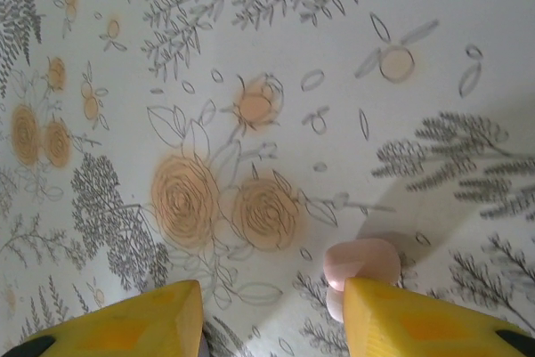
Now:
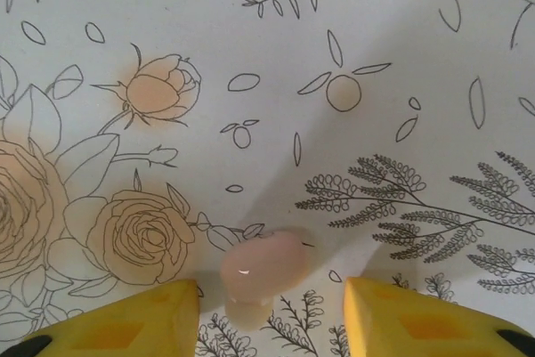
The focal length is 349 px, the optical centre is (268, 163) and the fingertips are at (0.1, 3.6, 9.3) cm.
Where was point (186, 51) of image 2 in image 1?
[270, 69]
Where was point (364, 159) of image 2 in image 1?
[429, 120]
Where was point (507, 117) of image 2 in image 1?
out of view
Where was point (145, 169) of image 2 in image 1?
[258, 162]
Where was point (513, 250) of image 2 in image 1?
out of view
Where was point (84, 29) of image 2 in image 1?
[211, 76]
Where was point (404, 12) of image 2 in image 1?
out of view
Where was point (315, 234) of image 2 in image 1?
[395, 200]
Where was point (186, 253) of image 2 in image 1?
[294, 223]
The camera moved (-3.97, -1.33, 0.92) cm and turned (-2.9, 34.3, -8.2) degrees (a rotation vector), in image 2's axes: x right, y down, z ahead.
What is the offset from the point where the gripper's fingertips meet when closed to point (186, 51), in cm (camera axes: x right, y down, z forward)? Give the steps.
In image 1: (270, 69)
Lens distortion: small
With the camera's turn undone = (270, 69) rotated by (2.9, -34.3, 8.2) degrees = (51, 13)
Disparity in x = 51 − 186 = -135 px
Pixels from centre = 51 − 268 = -217 px
Depth = (focal length × move right − pixels from centre × move ahead) / disparity = (349 × (-3.97) − (-217) × 0.92) / (-135) = (-1385.53 − (-199.64)) / (-135) = -1185.89 / (-135) = 8.8 cm
Right of the camera = (x − centre x) × depth / focal length = (186 − 268) × 8.8 / 349 = -2.1 cm
Down from the camera = (y − centre y) × depth / focal length = (51 − 163) × 8.8 / 349 = -2.8 cm
Offset = (right, down, depth) − fingertips = (-2.1, -2.8, 8.8) − (0.1, 3.6, 9.3) = (-2.2, -6.4, -0.5) cm
If I closed now, would that point be between the fingertips? no
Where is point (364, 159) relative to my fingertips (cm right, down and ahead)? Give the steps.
In image 1: (429, 120)
Lens distortion: small
With the camera's turn undone = (429, 120) rotated by (2.9, -34.3, 8.2) degrees = (216, 113)
Disparity in x = 216 − 364 = -148 px
Pixels from centre = 216 − 268 = -52 px
Depth = (focal length × move right − pixels from centre × move ahead) / disparity = (349 × (-3.97) − (-52) × 0.92) / (-148) = (-1385.53 − (-47.84)) / (-148) = -1337.69 / (-148) = 9.0 cm
Right of the camera = (x − centre x) × depth / focal length = (364 − 268) × 9.0 / 349 = 2.5 cm
Down from the camera = (y − centre y) × depth / focal length = (159 − 163) × 9.0 / 349 = -0.1 cm
Offset = (right, down, depth) − fingertips = (2.5, -0.1, 9.0) − (0.1, 3.6, 9.3) = (2.4, -3.7, -0.3) cm
If I closed now, would that point be between the fingertips? no
